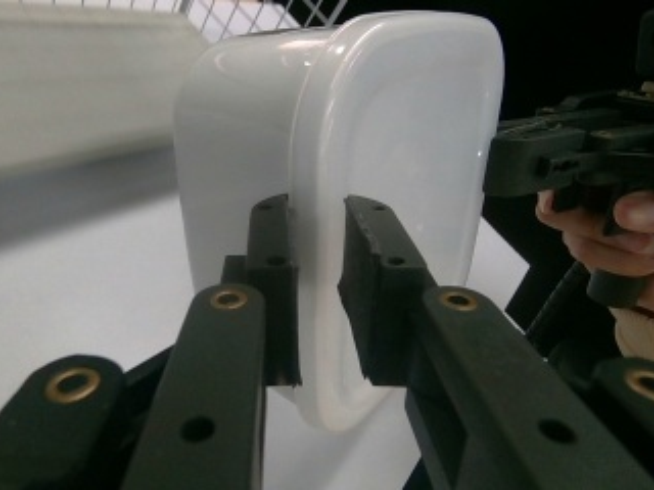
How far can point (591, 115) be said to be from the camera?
21.7 centimetres

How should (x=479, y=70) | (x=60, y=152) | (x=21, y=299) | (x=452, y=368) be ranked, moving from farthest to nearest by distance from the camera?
(x=60, y=152) > (x=21, y=299) > (x=479, y=70) > (x=452, y=368)

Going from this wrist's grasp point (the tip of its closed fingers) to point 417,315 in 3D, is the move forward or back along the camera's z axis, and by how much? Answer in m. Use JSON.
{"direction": "back", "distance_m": 0.036}

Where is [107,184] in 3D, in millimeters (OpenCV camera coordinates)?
(-152, -42, 292)

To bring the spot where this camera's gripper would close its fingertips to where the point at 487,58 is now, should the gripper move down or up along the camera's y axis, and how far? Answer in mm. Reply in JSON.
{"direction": "up", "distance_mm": 78}

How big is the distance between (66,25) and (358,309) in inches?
15.14

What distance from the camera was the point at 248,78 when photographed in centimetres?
12.8

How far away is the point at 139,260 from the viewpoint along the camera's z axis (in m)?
0.274

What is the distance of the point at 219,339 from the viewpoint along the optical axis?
2.48 inches

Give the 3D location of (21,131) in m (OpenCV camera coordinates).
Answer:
(-0.193, -0.072, 0.261)

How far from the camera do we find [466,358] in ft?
0.206

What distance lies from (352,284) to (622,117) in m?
0.192

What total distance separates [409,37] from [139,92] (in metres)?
0.289

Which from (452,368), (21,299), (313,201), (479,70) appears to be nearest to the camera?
(452,368)

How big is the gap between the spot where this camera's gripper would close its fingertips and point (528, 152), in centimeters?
12.8

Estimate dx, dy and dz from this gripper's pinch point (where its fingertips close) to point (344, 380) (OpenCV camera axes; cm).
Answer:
(0.5, 3.6, 2.5)

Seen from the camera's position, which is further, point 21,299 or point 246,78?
point 21,299

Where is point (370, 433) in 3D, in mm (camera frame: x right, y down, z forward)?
(29, 127, 300)

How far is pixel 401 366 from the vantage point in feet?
0.284

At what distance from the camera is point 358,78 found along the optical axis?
0.360ft

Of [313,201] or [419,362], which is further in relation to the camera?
[313,201]

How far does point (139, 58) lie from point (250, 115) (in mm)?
312

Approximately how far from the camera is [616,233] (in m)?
0.219

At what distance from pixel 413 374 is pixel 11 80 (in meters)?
0.331

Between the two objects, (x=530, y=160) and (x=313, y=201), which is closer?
(x=313, y=201)

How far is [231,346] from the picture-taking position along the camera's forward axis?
0.203 feet
